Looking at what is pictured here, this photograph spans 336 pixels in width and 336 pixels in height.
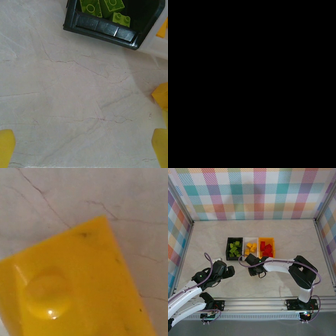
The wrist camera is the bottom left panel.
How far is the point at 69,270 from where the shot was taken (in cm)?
7.1

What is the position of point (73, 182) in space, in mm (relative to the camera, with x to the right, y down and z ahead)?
(-3, -22, 94)

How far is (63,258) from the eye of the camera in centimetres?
7.1

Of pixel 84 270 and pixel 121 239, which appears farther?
pixel 121 239

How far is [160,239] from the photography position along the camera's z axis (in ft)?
0.30

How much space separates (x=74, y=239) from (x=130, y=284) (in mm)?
19

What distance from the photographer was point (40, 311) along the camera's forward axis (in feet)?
0.23

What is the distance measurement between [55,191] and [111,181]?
0.02 meters

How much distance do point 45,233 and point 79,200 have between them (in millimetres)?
15

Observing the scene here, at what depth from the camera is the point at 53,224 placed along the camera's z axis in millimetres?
96

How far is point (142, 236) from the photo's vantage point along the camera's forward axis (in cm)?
9.2

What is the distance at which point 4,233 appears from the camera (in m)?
0.10

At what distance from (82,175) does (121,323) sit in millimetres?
47

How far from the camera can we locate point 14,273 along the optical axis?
72 mm

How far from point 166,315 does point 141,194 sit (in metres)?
0.04

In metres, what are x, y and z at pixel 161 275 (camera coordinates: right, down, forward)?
(0.024, 0.008, 0.093)

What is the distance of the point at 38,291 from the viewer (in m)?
0.07

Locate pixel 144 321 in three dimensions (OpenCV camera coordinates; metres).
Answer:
(0.016, 0.018, 0.076)

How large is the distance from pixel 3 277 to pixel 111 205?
4.0cm

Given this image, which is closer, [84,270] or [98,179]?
[84,270]
